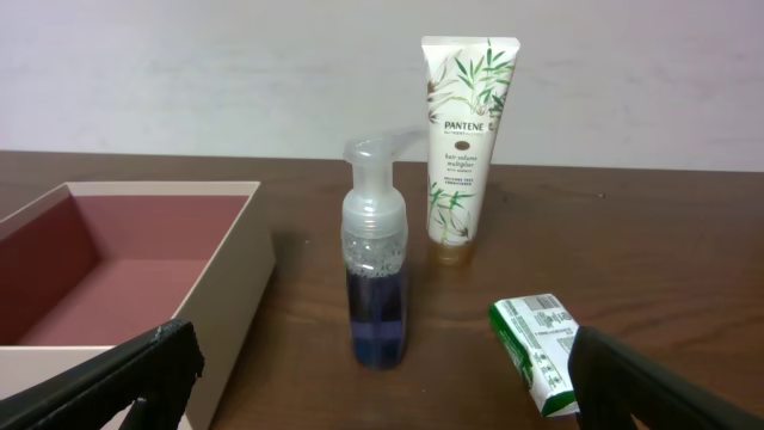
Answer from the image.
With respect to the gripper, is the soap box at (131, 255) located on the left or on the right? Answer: Left.
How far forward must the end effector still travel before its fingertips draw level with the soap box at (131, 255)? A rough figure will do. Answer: 27 cm.
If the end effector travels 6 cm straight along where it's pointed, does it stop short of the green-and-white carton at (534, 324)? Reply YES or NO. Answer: YES.
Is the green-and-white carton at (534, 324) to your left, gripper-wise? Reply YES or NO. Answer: NO.
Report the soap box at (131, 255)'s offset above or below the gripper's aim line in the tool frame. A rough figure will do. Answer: Down 13 cm.
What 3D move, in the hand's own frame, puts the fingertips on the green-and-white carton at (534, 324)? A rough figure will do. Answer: Right 11 cm, down 12 cm, forward 16 cm.
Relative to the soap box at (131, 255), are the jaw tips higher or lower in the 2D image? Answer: Lower.
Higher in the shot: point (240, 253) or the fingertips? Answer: Point (240, 253).
